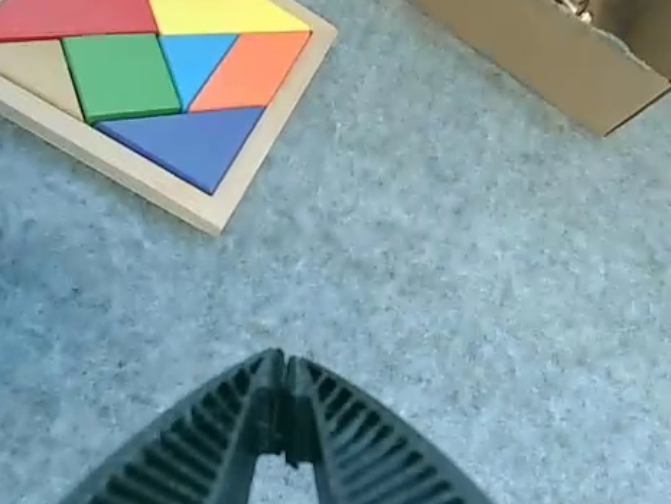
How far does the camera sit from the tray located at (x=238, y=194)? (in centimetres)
About 24.7 centimetres

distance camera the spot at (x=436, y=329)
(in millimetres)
About 269 millimetres

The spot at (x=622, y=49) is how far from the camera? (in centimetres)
About 31.8 centimetres

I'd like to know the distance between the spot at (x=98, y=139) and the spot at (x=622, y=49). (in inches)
About 9.7 inches

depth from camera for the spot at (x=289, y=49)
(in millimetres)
About 284 millimetres

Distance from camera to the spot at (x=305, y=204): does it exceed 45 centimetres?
No

